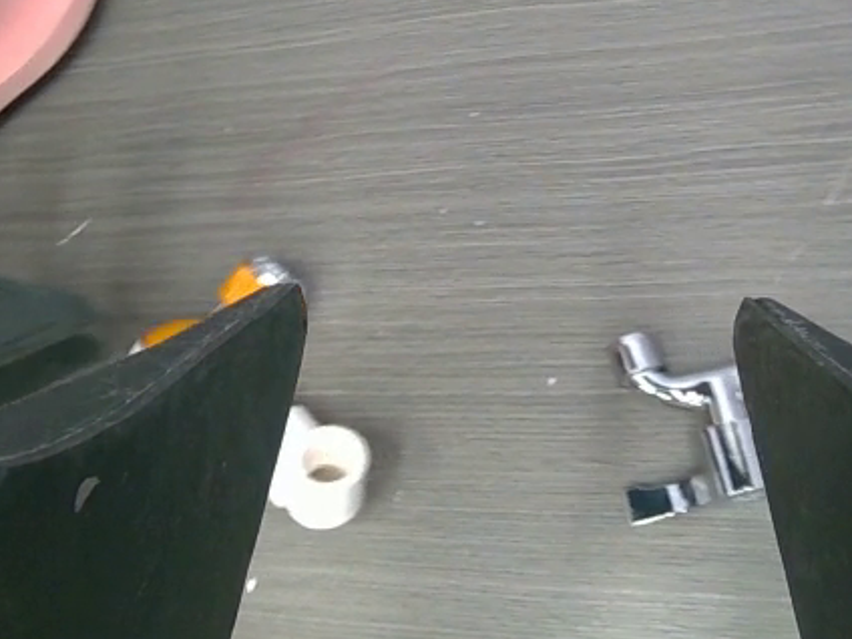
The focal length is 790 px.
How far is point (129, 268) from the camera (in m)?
0.45
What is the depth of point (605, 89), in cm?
41.7
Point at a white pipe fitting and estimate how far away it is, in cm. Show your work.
Location: (322, 459)
Edges: (307, 527), (334, 426)
Span in pixels = sqrt((334 - 307)**2 + (527 - 426)**2) = 105 px
Actual span ~ 4.6 cm
Depth = focal length * actual span / span in pixels = 790 * 4.6 / 105 = 34.6 cm
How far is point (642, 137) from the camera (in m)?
0.40
